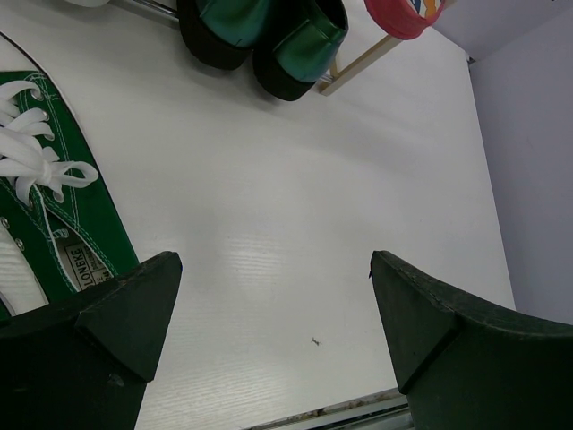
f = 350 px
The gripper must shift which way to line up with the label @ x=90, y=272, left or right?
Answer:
left
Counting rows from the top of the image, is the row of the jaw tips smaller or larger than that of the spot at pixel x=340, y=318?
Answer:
smaller
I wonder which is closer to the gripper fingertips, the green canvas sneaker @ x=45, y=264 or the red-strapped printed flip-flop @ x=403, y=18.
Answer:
the green canvas sneaker
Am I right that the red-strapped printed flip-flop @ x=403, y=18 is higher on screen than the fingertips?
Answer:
yes
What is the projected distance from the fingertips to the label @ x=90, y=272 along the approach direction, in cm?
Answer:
5.9 centimeters
